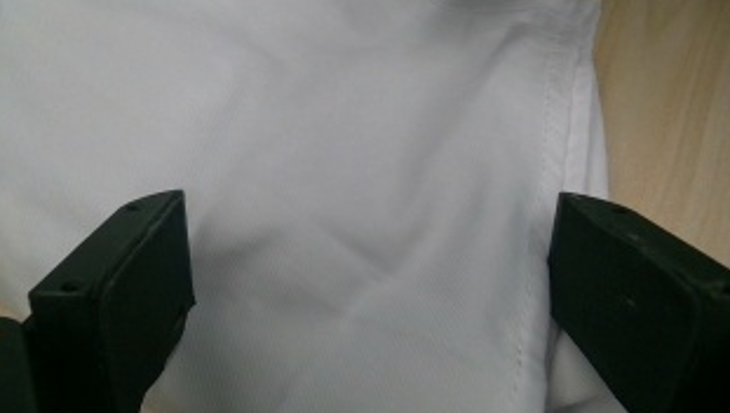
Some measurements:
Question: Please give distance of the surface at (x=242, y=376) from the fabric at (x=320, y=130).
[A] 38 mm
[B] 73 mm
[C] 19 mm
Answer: [B]

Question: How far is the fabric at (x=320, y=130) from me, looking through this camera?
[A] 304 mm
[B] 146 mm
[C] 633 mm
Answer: [B]

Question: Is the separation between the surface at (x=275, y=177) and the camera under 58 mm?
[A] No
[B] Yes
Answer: [A]

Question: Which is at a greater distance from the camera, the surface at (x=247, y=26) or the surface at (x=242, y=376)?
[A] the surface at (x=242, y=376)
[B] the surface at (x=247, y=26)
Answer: [B]

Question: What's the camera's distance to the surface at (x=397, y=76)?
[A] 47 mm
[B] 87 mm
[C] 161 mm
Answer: [C]

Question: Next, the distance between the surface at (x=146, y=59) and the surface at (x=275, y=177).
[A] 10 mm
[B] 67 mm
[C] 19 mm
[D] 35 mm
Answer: [B]

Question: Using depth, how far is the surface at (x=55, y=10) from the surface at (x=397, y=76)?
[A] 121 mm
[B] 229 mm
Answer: [A]

